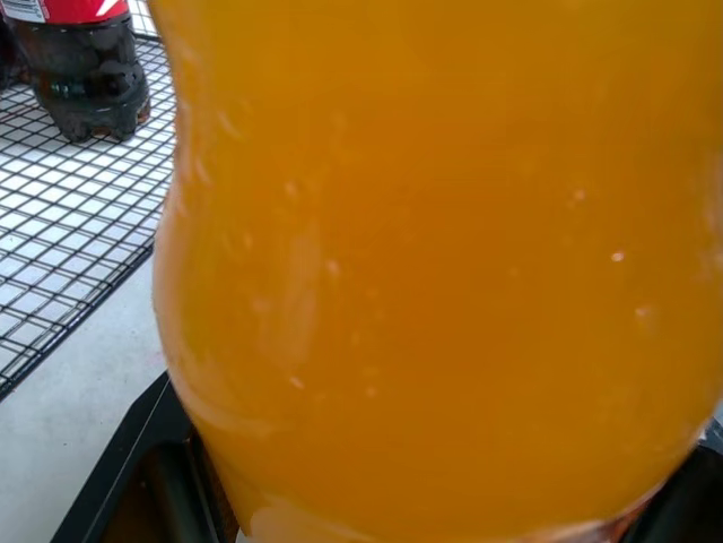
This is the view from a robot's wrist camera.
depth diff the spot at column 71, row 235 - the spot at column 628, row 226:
0.161 m
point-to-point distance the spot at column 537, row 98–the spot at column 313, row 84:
0.025 m
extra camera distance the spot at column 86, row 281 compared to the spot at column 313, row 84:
0.142 m
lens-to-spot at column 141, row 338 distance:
0.175 m
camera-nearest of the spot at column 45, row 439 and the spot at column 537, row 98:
The spot at column 537, row 98
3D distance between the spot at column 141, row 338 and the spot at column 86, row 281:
0.044 m
